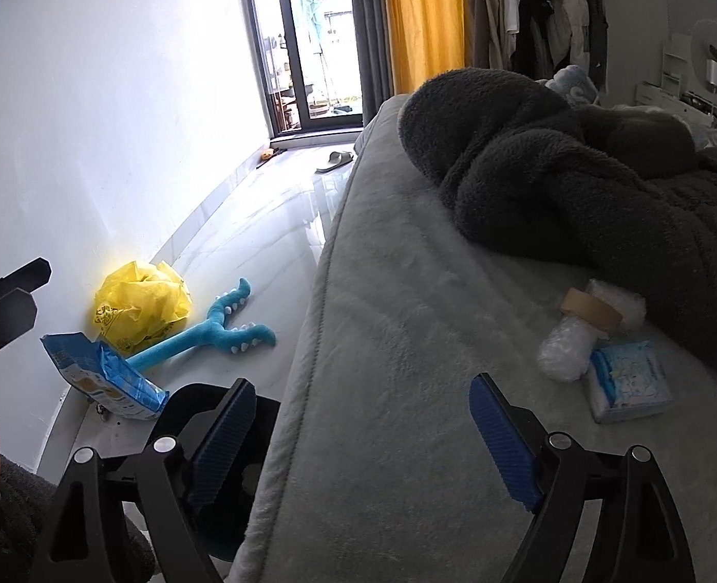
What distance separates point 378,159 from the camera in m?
0.51

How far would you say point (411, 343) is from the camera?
0.21 m

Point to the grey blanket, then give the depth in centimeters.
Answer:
(568, 176), 20.3 centimeters

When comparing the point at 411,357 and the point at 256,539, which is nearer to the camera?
the point at 256,539

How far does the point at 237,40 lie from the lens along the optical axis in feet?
4.65

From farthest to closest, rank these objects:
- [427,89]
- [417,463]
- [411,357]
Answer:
[427,89] → [411,357] → [417,463]

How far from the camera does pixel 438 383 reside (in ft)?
0.62

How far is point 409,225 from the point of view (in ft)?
1.09

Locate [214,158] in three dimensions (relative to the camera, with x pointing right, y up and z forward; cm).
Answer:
(-75.4, 69.6, 142.3)

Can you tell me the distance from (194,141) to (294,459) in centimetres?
155.2

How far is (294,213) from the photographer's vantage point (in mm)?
1307

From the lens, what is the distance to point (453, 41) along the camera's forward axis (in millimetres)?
1301

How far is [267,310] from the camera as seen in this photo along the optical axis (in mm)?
903

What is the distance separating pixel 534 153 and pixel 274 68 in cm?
228.0

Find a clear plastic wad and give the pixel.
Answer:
(566, 346)

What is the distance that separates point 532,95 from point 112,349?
0.84 m

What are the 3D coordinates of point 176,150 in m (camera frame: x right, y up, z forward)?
(-0.809, 0.624, 1.135)

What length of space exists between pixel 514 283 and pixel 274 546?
270mm

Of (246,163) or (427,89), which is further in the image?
(246,163)

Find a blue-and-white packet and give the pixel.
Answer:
(627,381)
